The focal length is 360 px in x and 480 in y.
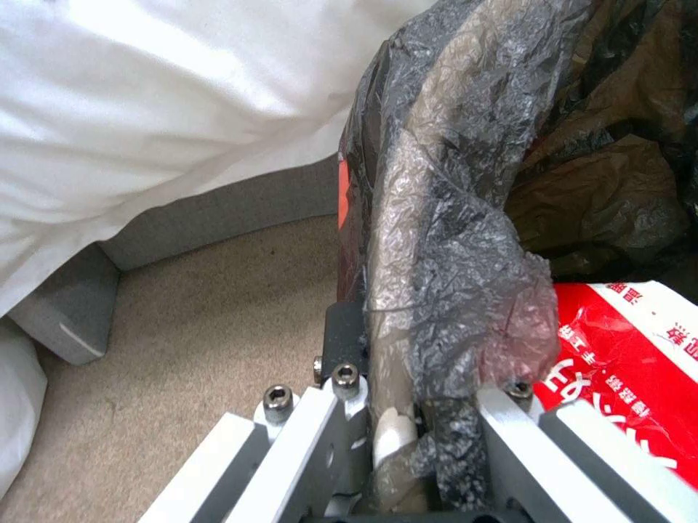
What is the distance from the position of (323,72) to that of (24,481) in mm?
532

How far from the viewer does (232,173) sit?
0.371 m

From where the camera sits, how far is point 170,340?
51.0 cm

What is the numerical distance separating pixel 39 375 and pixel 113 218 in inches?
9.95

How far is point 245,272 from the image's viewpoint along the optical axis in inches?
21.42

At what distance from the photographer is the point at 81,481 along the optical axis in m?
0.431

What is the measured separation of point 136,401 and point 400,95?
1.670ft

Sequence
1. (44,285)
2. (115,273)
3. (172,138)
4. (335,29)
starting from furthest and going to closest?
(115,273) > (44,285) > (172,138) > (335,29)

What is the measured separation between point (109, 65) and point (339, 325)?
0.841 ft

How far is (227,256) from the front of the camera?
22.31 inches

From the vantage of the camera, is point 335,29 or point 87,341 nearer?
point 335,29

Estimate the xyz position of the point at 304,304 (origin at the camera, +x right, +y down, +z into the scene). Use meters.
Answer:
(-0.064, 0.045, 0.496)

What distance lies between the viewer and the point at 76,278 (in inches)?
19.48

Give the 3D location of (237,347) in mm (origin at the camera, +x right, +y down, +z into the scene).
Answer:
(-154, 88, 484)

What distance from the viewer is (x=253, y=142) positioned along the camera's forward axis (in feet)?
1.098

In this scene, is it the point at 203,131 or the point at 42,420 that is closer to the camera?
the point at 203,131

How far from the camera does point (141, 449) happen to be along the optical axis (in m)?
0.438
